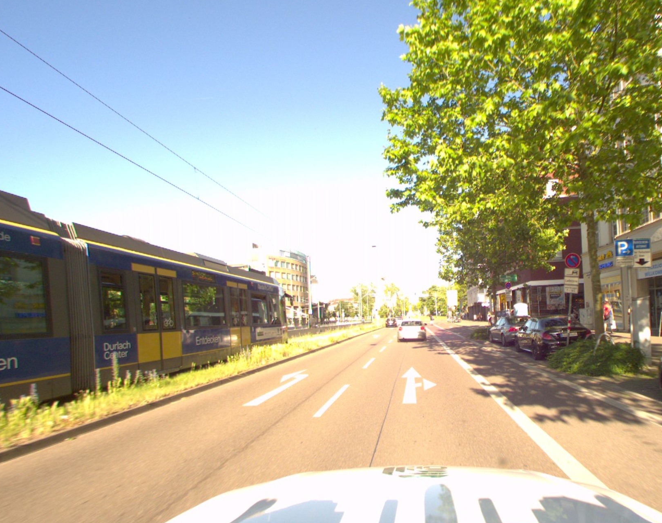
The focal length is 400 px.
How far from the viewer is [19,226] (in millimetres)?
7187

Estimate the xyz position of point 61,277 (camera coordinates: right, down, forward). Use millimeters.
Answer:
(-4381, 338, 7751)

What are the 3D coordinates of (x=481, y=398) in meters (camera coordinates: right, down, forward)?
(2.69, 2.40, 6.43)

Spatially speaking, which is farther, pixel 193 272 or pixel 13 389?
pixel 193 272

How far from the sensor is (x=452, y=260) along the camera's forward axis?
26913 millimetres

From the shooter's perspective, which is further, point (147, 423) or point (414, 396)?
point (414, 396)

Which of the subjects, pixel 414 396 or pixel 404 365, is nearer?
pixel 414 396

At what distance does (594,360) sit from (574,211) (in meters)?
3.86

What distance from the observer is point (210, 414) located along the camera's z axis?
652cm

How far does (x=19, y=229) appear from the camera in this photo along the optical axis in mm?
7137

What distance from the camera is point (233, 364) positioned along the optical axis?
11284 millimetres

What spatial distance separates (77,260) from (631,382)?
10.9m

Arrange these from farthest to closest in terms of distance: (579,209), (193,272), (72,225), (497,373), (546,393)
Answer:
(193,272) → (497,373) → (72,225) → (579,209) → (546,393)

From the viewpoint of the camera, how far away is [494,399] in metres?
6.35

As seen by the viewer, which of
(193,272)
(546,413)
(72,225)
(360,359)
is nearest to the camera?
(546,413)

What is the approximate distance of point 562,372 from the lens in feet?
29.8

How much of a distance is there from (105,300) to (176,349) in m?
2.37

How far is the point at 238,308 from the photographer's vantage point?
46.5 feet

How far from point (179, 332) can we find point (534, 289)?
1338 inches

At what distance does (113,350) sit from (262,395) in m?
2.92

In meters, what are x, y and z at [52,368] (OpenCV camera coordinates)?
(-4.37, 1.77, 7.26)

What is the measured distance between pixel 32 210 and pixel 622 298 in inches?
915

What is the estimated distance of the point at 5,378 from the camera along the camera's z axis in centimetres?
647
